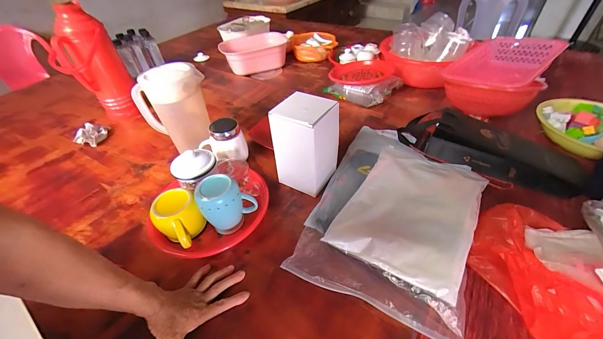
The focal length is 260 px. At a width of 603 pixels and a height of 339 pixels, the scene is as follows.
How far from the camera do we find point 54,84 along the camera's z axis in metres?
1.26

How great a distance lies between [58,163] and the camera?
0.77 m

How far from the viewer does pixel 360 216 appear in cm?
50.7

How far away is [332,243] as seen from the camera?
0.48 metres

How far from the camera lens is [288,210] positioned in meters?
0.58

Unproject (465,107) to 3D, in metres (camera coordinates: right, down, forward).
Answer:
(0.502, -0.190, 0.789)

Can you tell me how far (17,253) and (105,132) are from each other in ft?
2.38

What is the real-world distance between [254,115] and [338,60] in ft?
1.83

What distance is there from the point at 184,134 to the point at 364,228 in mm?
523

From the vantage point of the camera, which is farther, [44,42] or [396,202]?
[44,42]

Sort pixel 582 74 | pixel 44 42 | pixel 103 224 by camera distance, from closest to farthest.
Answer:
pixel 103 224 → pixel 582 74 → pixel 44 42

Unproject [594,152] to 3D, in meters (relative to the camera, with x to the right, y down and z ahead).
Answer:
(0.691, -0.040, 0.609)

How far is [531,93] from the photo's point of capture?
0.67 m

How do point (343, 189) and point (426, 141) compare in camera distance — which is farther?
point (426, 141)

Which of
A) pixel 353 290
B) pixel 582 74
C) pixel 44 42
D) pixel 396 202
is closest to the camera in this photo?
pixel 353 290

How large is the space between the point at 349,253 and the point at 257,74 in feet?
3.17

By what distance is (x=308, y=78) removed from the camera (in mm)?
1144

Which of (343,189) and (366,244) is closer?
(366,244)

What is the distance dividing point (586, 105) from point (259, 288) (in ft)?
3.22

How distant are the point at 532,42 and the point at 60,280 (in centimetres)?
124.3

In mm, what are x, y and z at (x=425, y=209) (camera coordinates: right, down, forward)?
(233, 75, 483)

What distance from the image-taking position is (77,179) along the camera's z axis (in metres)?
0.70

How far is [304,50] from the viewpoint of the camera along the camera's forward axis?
4.034ft
